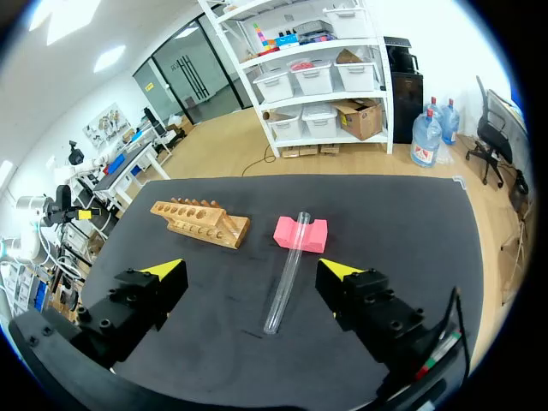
i need the depth for the spot at pixel (269,62)
Round it. Use a full sentence.
=> The estimated depth of the spot at pixel (269,62) from the camera is 1.4 metres.
Let me know the depth of the spot at pixel (154,88). Round it. Use a full sentence.
=> The range from the camera to the spot at pixel (154,88) is 3.3 metres.
Tell which is farther away: the block at (316,236) or the spot at pixel (108,191). Use a full sentence.
=> Measured from the camera, the farther of the block at (316,236) and the spot at pixel (108,191) is the spot at pixel (108,191).
How far off is the spot at pixel (123,170) from whoever took this picture? Round it. Use a full sentence.
=> Along the camera's viewing axis, the spot at pixel (123,170) is 1.3 metres out.
Work out how far the spot at pixel (300,155) is from the camera's viewpoint. Round it. Use a full sentence.
=> From the viewpoint of this photo, the spot at pixel (300,155) is 1.7 metres away.
Check which of the spot at pixel (342,141) and the tube at (288,272) is farther from the camera. Use a full sentence.
=> Between the tube at (288,272) and the spot at pixel (342,141), the one that lies farther from the camera is the spot at pixel (342,141).
How much distance lies between the block at (316,236) and the spot at pixel (154,88), point to point? Round it. Use a full sentence.
=> Measured point to point, the block at (316,236) and the spot at pixel (154,88) are 4.9 metres apart.
